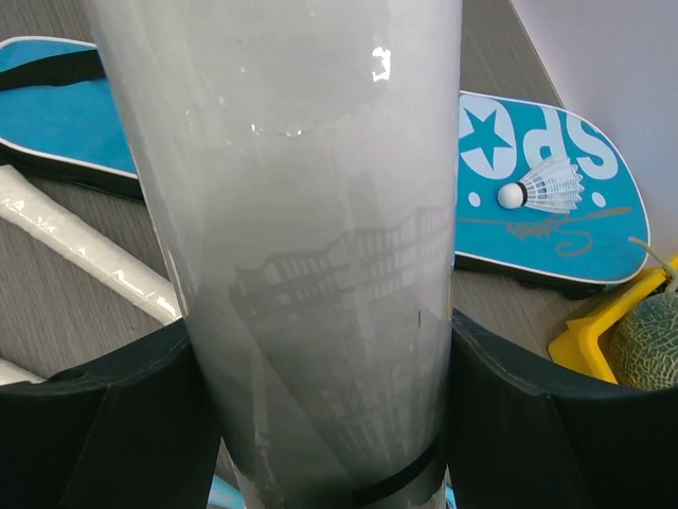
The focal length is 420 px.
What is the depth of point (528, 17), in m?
0.60
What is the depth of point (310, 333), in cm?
7.4
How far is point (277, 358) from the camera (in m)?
0.08
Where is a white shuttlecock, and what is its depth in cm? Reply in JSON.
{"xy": [549, 188], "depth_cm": 42.5}
